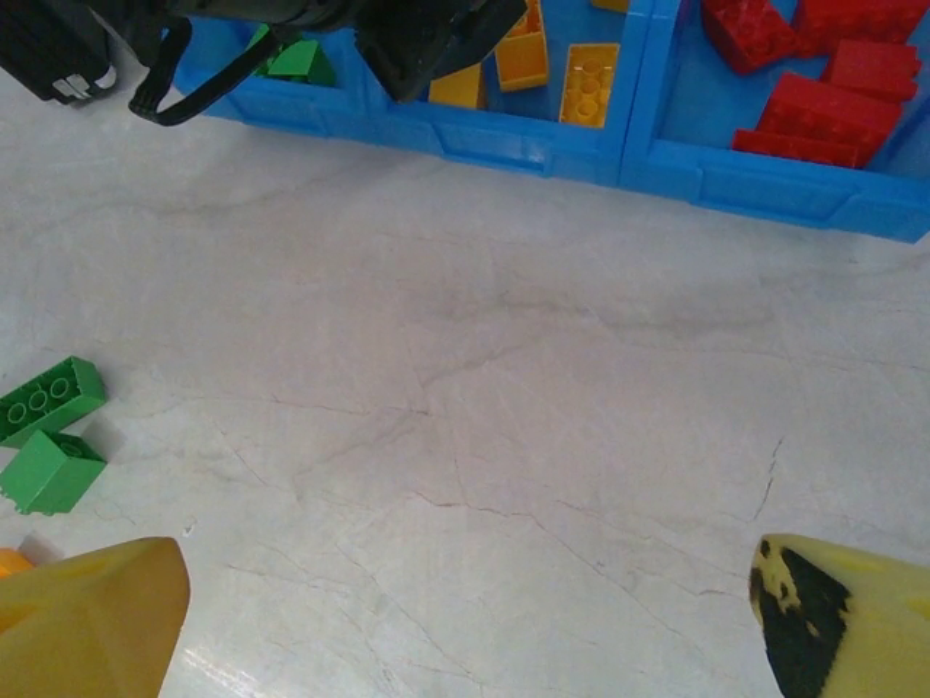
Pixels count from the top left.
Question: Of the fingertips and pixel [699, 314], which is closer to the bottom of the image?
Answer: The fingertips

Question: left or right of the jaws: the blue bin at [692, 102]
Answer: Right

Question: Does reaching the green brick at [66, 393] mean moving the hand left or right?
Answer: Left

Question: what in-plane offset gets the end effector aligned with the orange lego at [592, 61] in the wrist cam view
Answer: Right: 0.082 m, then up: 0.078 m

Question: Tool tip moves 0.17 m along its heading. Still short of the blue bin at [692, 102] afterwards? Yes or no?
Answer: Yes

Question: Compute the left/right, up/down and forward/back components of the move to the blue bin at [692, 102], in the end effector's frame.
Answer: Right: 0.147 m, then up: 0.055 m, then forward: 0.328 m

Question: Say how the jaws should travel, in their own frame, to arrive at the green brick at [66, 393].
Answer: Left: 0.254 m, then down: 0.112 m, then forward: 0.244 m

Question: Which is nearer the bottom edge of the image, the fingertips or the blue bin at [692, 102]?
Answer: The fingertips

